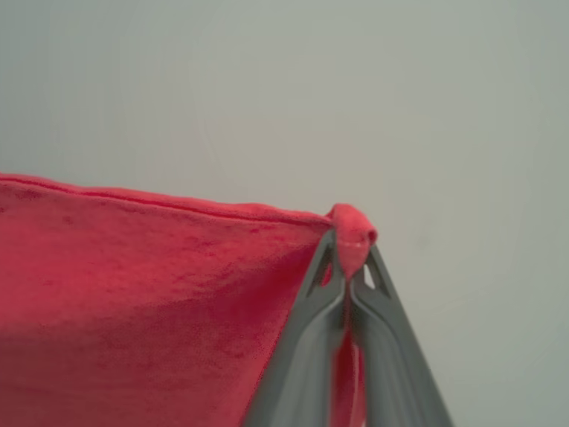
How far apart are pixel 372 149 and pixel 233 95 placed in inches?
4.85

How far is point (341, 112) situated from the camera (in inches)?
11.37

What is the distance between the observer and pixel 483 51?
30.7cm

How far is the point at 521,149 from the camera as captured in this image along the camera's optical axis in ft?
0.84

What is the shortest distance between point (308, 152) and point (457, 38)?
0.18 meters

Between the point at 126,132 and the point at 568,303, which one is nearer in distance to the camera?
the point at 568,303

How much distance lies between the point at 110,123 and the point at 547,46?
399mm

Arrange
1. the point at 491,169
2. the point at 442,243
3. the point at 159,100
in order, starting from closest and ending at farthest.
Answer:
the point at 491,169
the point at 442,243
the point at 159,100

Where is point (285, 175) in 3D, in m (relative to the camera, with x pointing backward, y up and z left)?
(-0.316, 0.033, -0.001)

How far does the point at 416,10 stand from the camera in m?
0.33

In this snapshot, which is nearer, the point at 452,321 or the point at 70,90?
the point at 452,321

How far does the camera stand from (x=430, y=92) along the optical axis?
265mm

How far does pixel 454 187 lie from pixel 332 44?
0.15m

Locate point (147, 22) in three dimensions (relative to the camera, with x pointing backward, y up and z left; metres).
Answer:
(-0.314, 0.158, 0.113)

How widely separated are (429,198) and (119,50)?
0.957ft

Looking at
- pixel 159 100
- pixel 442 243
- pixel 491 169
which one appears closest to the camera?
pixel 491 169

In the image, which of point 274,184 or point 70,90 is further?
point 70,90

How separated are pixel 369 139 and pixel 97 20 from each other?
25.2 cm

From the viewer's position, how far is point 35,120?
14.64 inches

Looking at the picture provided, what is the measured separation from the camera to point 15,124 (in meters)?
0.38

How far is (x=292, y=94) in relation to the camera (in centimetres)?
29.6

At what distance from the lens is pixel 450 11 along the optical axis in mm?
324

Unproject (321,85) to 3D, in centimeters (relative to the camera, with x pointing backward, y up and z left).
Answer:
(-28.7, 10.1, -2.9)
